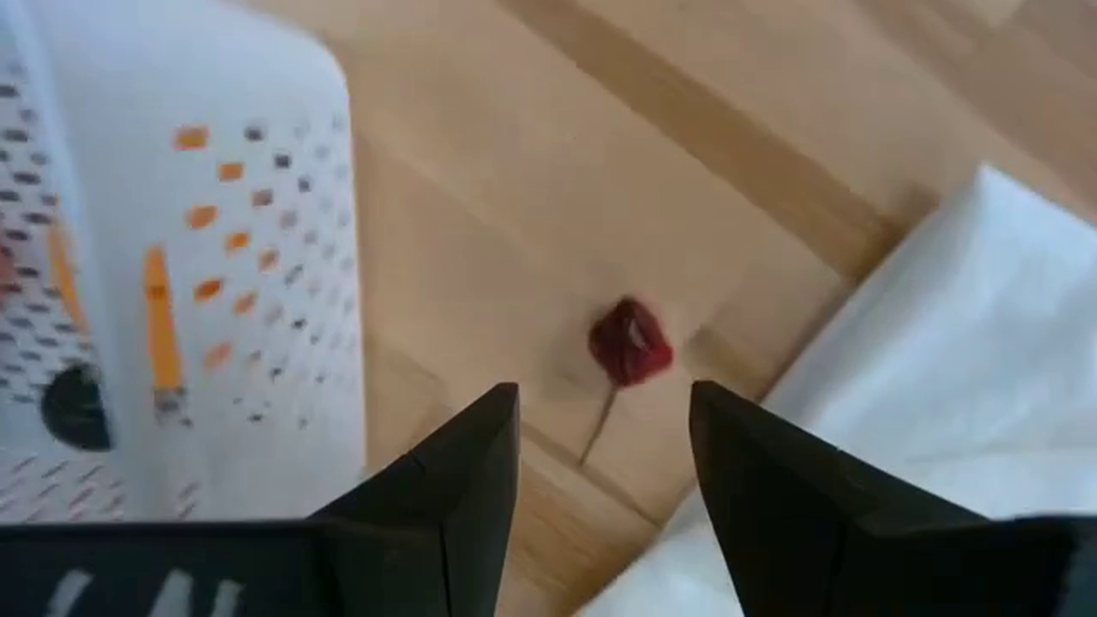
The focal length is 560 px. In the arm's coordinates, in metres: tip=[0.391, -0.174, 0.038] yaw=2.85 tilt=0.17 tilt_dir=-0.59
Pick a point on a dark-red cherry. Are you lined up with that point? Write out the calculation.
Dark-red cherry: at (633, 343)
Where the gripper would land: (620, 356)
Gap right in the picture: about 0.002 m
Gap up in the picture: about 0.004 m
Picture right, in the arm's axes = (cos(yaw), sin(yaw)) = (cos(2.85), sin(2.85)) = (-0.958, 0.287)
Picture up, in the arm's axes = (-sin(yaw), cos(yaw)) = (-0.287, -0.958)
Move = gap right * picture right + gap up * picture up = 0.002 * (-0.958, 0.287) + 0.004 * (-0.287, -0.958) = (-0.003, -0.003) m
Target = tip + move = (0.391, -0.174) + (-0.003, -0.003) = (0.388, -0.177) m
Distance to move = sqrt((-0.003)^2 + (-0.003)^2) = 0.004 m
Lined up (within 0.02 m)? 0.004 < 0.02, so yes
